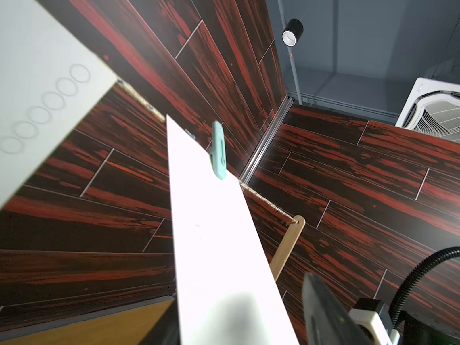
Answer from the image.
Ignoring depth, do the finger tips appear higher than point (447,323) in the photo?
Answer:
yes
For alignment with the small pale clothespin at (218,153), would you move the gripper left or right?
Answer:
left
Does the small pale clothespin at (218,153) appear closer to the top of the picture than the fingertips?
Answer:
yes
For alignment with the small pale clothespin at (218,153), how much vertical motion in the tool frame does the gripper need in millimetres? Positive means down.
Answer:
-35
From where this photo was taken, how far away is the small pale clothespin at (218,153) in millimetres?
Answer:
148
